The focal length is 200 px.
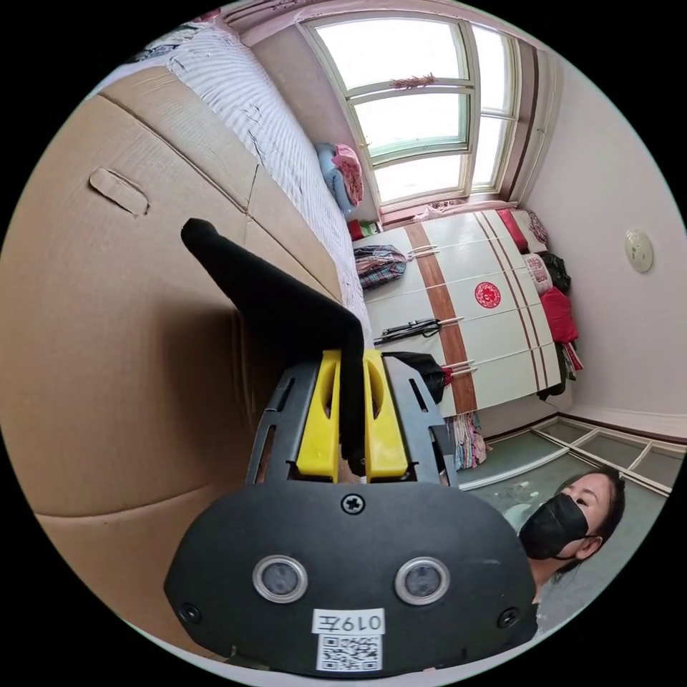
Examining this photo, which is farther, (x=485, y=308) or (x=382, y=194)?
(x=382, y=194)

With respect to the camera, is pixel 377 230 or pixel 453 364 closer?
pixel 453 364

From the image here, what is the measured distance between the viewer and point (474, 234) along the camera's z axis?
230.6 centimetres

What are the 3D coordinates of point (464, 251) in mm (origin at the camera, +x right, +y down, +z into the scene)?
(1623, -1334, 2322)

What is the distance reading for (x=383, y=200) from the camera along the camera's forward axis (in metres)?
2.74

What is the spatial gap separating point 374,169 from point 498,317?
2.53 m

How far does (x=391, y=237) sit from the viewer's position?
2619 millimetres

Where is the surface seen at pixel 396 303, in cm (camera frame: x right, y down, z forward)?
(64.8, -57.3, 250.1)

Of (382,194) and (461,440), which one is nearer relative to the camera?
(461,440)

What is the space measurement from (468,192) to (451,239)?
1103mm

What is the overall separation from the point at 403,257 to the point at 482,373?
176.9 centimetres

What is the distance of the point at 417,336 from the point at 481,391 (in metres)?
1.02

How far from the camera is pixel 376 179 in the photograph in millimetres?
2304

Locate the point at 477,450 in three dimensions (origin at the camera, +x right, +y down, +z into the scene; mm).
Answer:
(1621, 1253, 1995)

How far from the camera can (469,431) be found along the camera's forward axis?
2065 mm

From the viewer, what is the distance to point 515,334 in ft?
6.57

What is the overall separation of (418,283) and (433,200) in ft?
5.28

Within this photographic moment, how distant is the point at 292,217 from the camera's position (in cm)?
59.4

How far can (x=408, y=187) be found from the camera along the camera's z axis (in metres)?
2.47

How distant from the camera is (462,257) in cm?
231.9

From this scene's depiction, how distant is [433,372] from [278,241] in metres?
2.14
